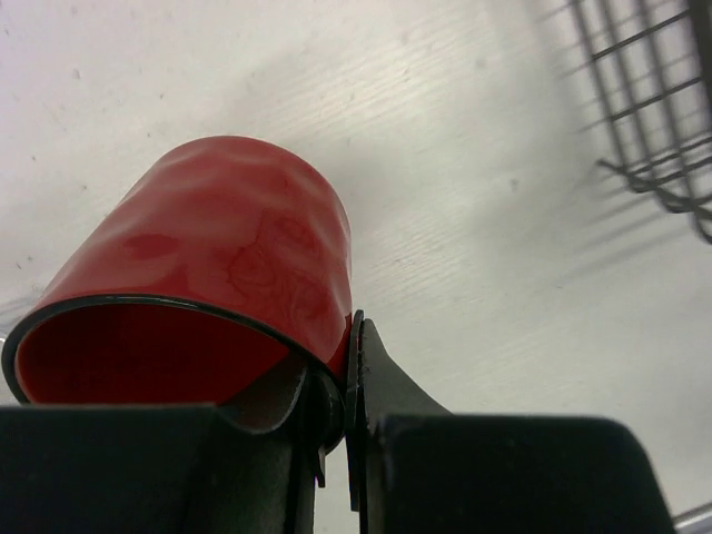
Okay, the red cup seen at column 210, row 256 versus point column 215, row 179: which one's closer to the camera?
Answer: The red cup seen at column 210, row 256 sits closer.
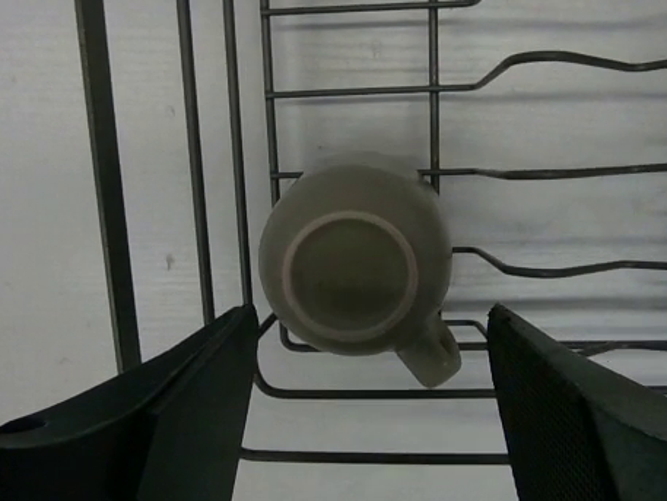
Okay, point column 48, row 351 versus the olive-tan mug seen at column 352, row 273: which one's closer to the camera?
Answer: The olive-tan mug seen at column 352, row 273 sits closer.
